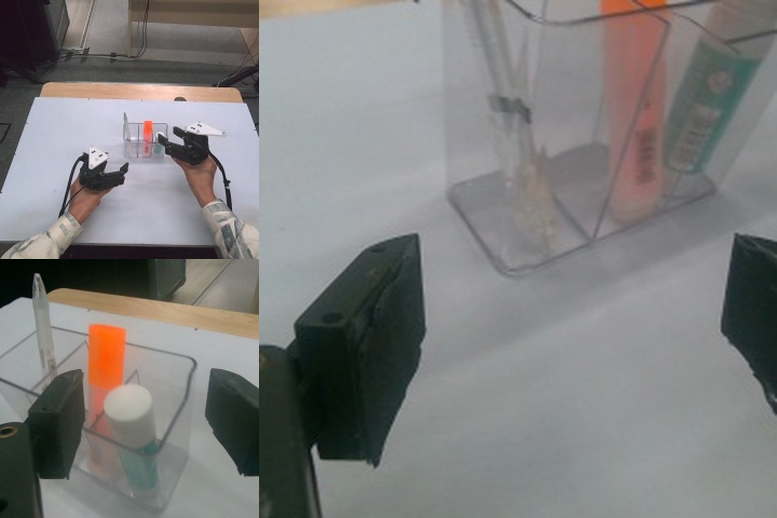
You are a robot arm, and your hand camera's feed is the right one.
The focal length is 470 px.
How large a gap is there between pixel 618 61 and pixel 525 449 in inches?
4.79

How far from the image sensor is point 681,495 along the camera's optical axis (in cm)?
14.2

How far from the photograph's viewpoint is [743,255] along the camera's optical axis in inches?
3.70

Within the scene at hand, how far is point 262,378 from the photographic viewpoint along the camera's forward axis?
63 mm

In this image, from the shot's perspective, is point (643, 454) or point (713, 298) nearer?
point (643, 454)

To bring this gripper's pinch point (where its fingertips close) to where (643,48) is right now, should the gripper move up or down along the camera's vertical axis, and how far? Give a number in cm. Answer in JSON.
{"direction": "up", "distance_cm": 6.4}

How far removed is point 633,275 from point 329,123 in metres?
0.171

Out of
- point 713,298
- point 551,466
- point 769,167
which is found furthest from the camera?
point 769,167

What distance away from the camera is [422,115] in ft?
0.837

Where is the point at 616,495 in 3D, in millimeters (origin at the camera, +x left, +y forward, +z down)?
(-30, 140, 71)

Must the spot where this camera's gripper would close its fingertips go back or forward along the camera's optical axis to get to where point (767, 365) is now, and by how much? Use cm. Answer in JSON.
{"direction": "back", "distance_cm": 2.5}

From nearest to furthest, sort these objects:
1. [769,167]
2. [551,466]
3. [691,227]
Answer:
[551,466] → [691,227] → [769,167]

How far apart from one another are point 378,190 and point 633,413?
0.144m

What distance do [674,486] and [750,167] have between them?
184 mm

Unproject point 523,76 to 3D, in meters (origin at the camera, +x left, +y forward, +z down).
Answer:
(-0.002, 0.145, -0.057)

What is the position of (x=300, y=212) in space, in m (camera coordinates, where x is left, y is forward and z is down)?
(0.093, 0.202, -0.020)

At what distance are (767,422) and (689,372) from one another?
30mm

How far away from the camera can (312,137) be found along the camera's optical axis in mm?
235

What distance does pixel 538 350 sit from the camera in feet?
0.556

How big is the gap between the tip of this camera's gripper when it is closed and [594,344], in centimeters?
7.1

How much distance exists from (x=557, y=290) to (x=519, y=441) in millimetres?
62

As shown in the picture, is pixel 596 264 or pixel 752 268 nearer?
pixel 752 268

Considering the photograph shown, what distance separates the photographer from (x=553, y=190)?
171 mm

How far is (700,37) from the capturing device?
0.463 ft

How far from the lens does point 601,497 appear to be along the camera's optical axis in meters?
0.140

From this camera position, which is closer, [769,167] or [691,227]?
[691,227]

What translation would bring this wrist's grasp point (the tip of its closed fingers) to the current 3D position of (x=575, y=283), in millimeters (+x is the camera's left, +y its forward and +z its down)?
(-11, 80, 8)
